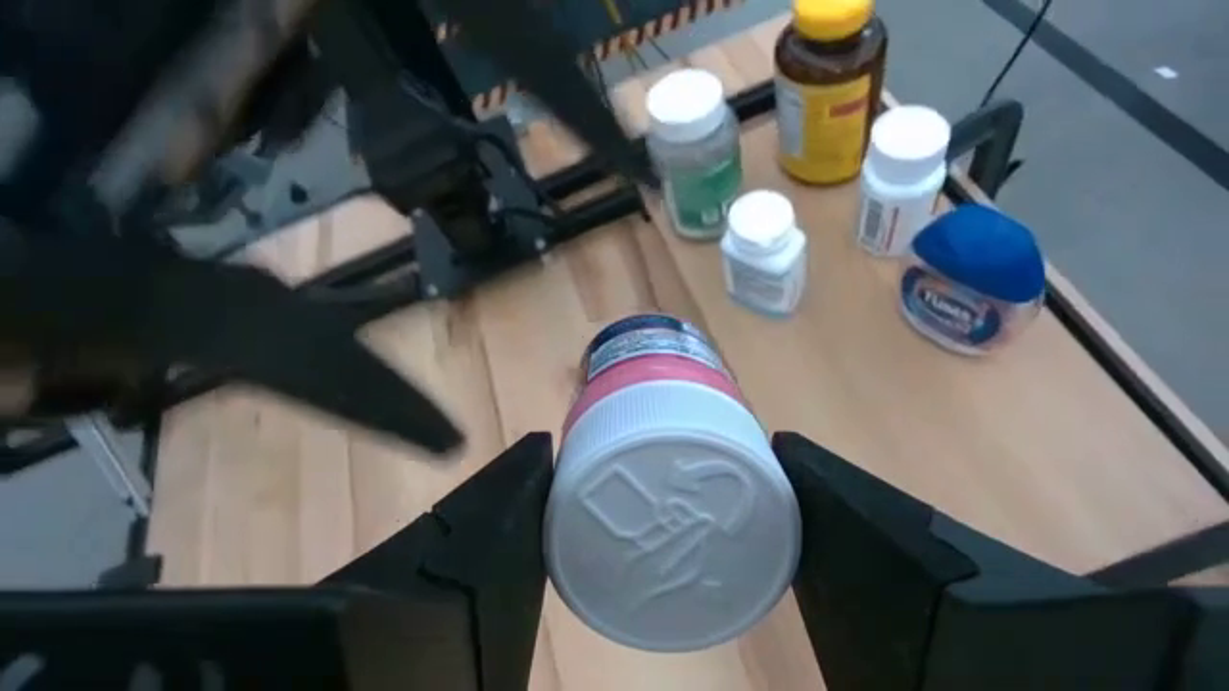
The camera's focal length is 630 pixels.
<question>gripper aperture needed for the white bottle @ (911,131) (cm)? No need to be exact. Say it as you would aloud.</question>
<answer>five centimetres</answer>
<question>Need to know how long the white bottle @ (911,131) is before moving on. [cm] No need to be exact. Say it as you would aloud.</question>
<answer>ten centimetres</answer>
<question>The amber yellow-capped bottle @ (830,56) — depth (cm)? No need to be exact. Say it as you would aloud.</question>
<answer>forty centimetres</answer>
